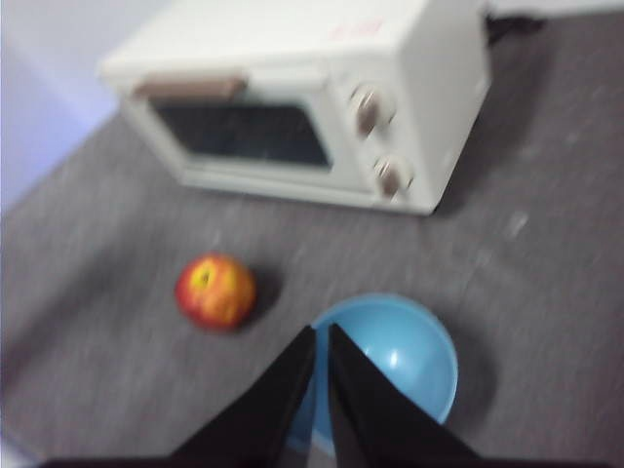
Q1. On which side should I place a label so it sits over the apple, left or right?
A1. left

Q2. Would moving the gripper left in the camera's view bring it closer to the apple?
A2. yes

